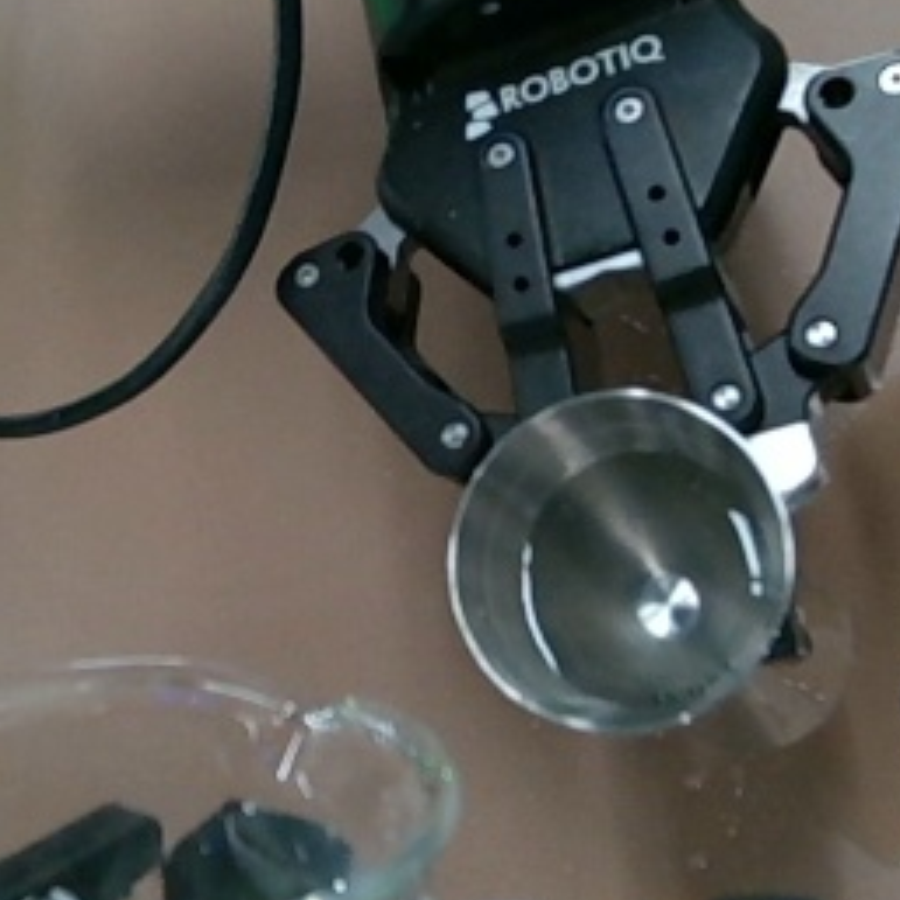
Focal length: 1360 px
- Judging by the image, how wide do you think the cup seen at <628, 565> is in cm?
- I'd estimate 5 centimetres.
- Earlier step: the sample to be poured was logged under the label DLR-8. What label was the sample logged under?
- DLR-8
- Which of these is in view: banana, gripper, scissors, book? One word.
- Gripper
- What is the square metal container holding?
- The metal container is round, not square, and it holds a clear liquid.
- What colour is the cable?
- Black
